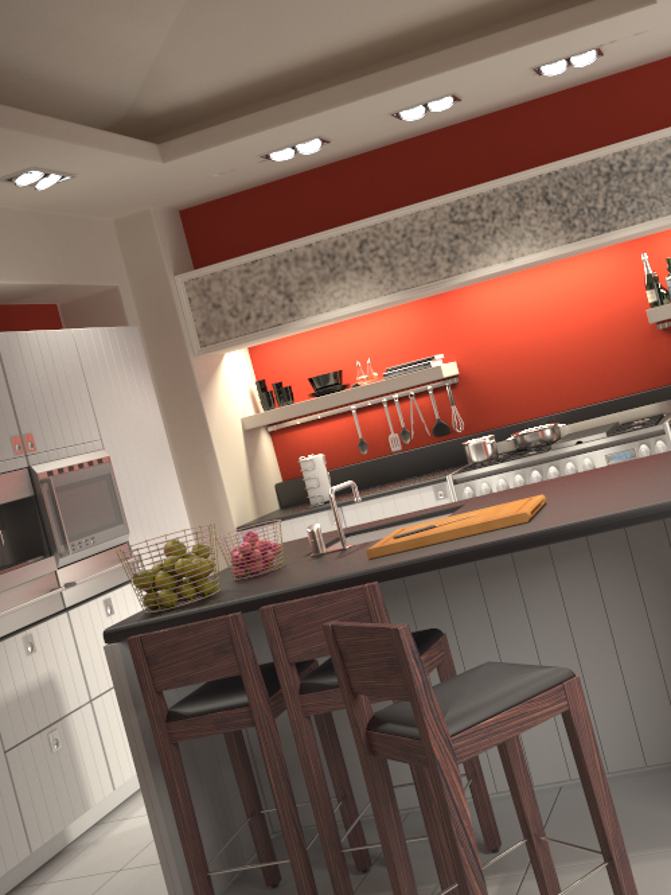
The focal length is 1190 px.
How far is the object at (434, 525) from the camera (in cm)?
411.7
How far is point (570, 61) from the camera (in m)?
6.19
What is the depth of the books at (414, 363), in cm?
751.6
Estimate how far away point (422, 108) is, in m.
6.37
